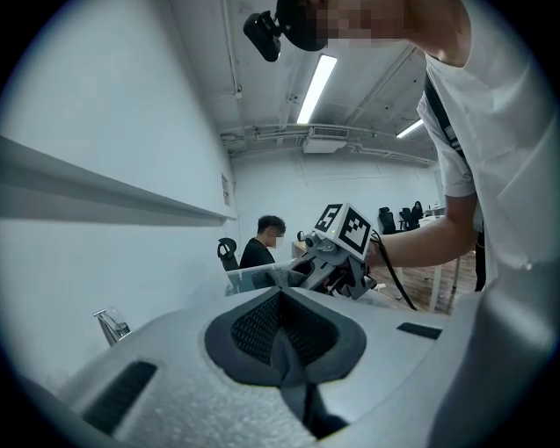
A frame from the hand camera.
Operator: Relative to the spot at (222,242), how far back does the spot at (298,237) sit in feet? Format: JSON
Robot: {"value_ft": 6.0}
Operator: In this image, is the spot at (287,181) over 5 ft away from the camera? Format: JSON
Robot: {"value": true}
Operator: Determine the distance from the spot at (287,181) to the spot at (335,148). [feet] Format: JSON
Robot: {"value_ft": 4.5}
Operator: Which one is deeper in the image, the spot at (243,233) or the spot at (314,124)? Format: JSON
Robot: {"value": "spot at (243,233)"}
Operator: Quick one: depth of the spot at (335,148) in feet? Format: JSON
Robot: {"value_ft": 9.0}
